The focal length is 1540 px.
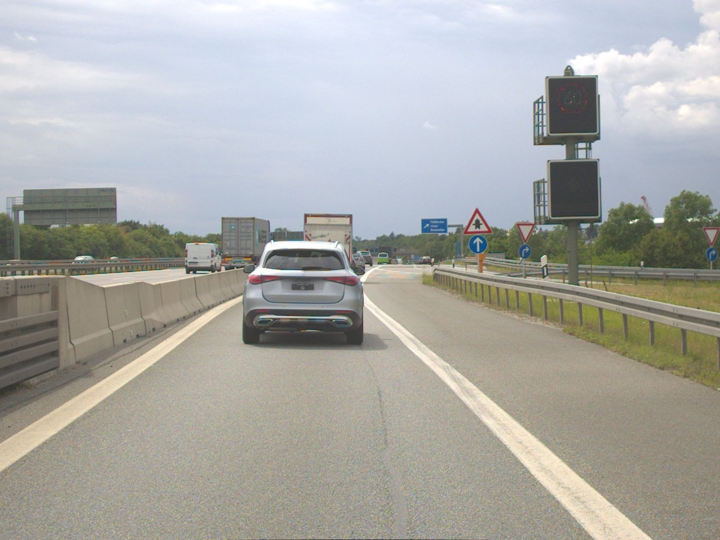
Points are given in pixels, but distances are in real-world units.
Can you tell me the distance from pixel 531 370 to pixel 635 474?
876 centimetres

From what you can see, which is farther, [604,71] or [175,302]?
[604,71]

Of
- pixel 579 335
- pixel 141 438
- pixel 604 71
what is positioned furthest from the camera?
pixel 604 71

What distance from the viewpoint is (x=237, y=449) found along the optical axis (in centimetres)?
1171

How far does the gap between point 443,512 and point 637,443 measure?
12.2ft

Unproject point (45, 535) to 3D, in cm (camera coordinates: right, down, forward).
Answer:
(-166, 139, 813)

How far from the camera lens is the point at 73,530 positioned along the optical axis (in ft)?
26.9

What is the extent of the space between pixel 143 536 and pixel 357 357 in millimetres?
12702

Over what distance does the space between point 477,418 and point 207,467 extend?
12.9 ft

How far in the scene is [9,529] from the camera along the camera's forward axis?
8218 millimetres

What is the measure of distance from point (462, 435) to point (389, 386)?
13.8 ft

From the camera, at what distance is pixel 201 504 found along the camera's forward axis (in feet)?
29.9

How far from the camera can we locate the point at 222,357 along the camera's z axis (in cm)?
2069

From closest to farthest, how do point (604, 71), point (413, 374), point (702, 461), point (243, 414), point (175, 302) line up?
point (702, 461) < point (243, 414) < point (413, 374) < point (175, 302) < point (604, 71)

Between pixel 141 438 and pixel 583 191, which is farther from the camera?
pixel 583 191

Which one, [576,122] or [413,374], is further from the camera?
[576,122]

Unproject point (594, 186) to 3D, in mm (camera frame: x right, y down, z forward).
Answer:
(6384, -2249, 41943)

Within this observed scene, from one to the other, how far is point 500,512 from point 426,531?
0.62 meters

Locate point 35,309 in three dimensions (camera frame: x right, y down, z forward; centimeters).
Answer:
(-348, 43, 1653)

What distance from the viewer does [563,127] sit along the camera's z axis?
41.6 meters

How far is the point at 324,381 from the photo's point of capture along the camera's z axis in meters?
17.2

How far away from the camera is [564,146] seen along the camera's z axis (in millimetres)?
41979

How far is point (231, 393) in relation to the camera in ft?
51.7
